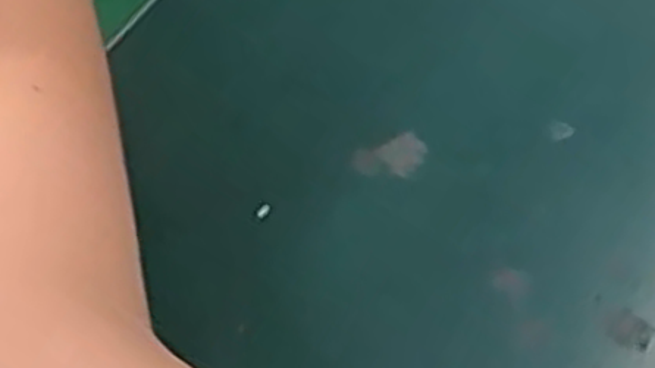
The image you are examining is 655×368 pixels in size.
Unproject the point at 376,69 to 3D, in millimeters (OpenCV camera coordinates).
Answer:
(16, -37, 328)

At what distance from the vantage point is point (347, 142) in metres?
0.310

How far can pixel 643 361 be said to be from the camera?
0.881 feet

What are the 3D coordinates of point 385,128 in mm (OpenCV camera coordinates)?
(18, -17, 314)

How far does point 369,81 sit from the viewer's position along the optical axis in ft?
1.068

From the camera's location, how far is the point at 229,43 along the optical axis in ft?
1.094

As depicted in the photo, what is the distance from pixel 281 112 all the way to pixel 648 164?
0.362 feet

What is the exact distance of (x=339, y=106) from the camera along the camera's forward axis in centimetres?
31.9

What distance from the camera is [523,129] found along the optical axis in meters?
0.310

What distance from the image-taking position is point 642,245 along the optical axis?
28.5 cm

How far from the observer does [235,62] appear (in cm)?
32.8

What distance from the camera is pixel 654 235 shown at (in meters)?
0.287

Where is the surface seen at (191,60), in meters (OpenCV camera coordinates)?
(-0.043, -0.039, 0.328)
